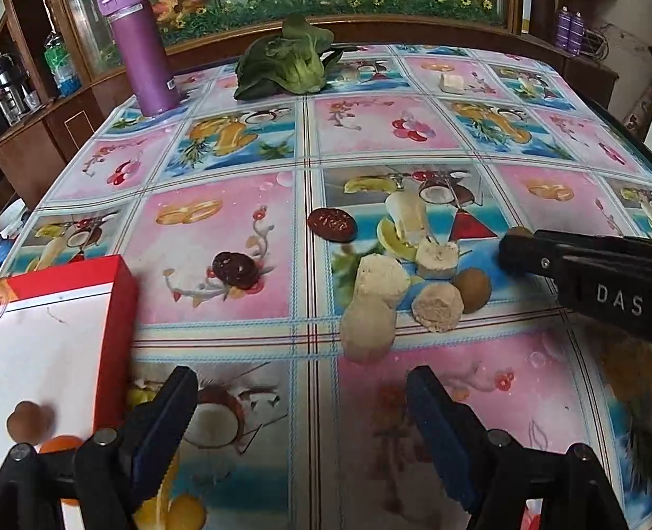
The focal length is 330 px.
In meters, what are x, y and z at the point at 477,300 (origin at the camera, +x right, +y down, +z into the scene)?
(0.074, 0.016, 0.146)

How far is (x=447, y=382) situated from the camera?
0.135 meters

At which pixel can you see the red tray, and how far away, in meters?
(121, 304), 0.151 meters

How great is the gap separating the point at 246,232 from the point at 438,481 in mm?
177

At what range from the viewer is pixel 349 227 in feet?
0.613

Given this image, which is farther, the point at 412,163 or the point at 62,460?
the point at 412,163

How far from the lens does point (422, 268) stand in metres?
0.165

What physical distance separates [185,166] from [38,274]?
0.162 meters

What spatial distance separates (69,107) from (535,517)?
5.214 feet

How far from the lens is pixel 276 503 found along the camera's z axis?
10.4 centimetres

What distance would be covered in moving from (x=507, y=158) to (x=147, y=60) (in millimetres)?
443

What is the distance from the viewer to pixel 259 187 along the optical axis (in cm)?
23.5

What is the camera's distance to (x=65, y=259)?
20.5 cm

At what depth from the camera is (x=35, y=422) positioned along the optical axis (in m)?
0.101

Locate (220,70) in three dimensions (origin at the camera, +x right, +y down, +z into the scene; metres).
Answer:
(-0.175, -0.340, 0.472)

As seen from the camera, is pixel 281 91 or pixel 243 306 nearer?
pixel 243 306

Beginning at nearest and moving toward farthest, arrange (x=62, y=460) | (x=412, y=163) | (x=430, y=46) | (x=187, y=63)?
(x=62, y=460) → (x=412, y=163) → (x=430, y=46) → (x=187, y=63)

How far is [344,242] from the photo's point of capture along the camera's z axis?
0.194 metres
